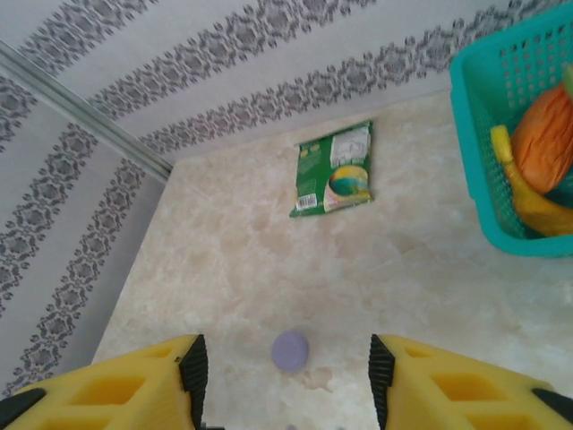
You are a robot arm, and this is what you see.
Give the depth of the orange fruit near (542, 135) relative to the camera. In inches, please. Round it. Roughly 13 inches.
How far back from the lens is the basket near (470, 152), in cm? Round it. Roughly 33 centimetres.
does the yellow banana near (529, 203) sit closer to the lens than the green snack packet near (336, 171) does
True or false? True.
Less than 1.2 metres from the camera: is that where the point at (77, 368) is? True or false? True.
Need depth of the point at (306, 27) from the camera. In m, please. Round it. Roughly 0.49 metres.
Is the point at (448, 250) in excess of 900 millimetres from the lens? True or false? False.
